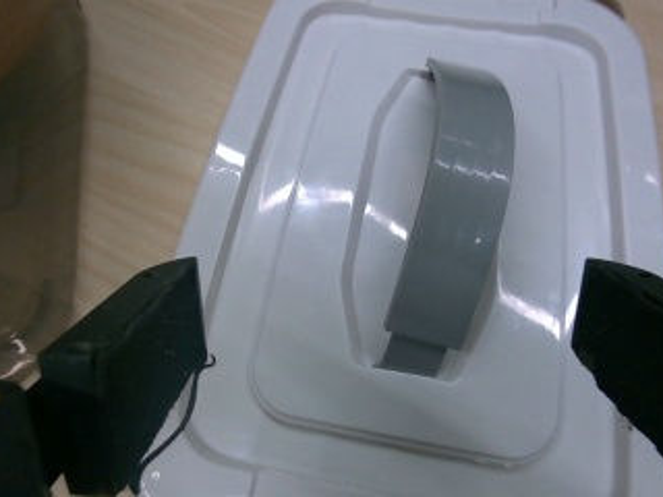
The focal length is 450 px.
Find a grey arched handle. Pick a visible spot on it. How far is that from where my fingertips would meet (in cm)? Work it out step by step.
Where the fingertips would meet: at (385, 274), depth: about 11.2 cm
Grey arched handle: at (454, 222), depth: about 12.7 cm
Forward = object depth - fingertip depth = 12.7 - 11.2 = 1.5 cm
Right of the fingertips: about 2.1 cm
Down from the fingertips: about -1.4 cm
Straight-line distance = sqrt(forward^2 + right^2 + down^2) = sqrt(1.5^2 + 2.1^2 + (-1.4)^2) = 2.9 cm
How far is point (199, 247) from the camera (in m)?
0.17
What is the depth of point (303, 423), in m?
0.15
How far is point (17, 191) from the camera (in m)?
0.18
